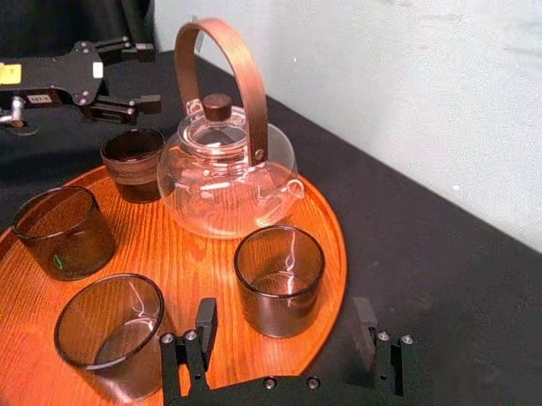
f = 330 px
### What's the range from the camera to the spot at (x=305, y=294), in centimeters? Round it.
22 centimeters.

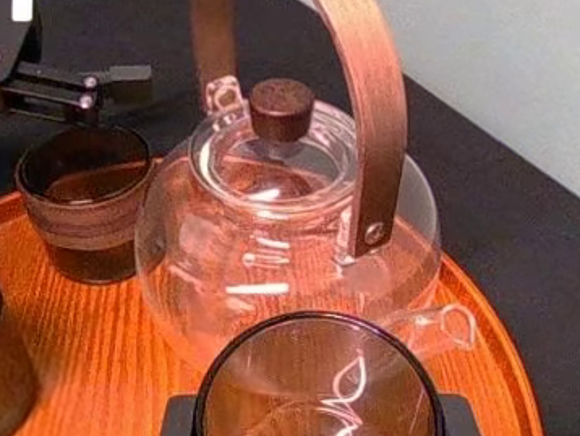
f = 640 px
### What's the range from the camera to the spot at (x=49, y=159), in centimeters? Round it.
35 centimeters.

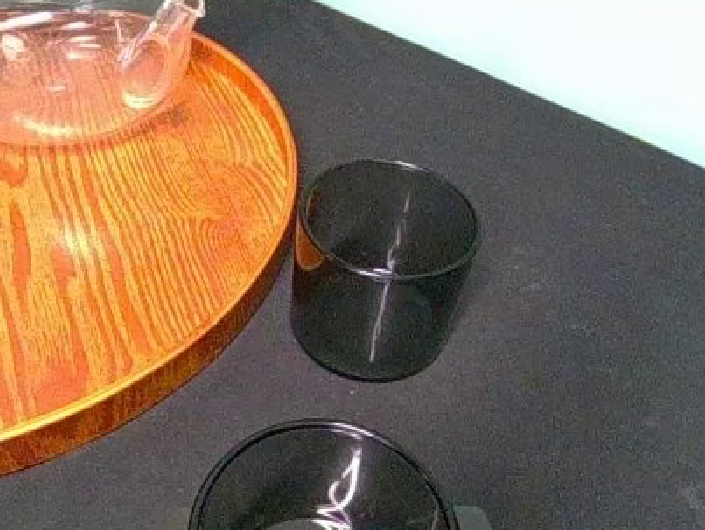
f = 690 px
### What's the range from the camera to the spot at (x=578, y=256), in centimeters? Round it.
33 centimeters.

